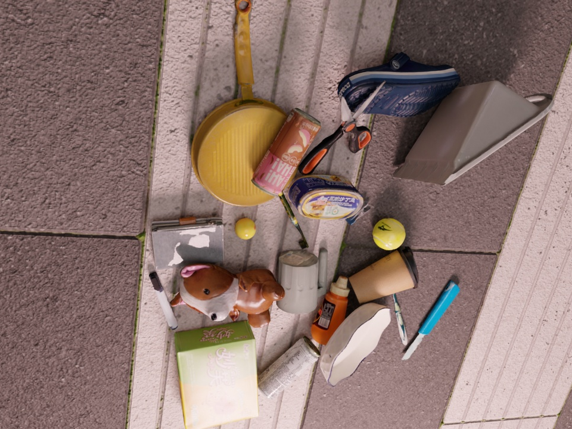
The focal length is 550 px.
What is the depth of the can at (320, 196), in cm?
103.1
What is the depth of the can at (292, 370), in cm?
118.0
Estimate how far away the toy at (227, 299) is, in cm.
103.8
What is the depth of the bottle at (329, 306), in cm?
115.6
